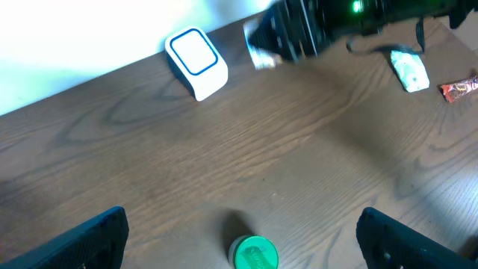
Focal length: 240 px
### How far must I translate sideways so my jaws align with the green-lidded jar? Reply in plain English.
About 18 mm to the right, I think.

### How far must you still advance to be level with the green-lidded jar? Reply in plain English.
That'd be 174 mm.

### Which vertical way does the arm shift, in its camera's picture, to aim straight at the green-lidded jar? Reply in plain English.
In the picture, down.

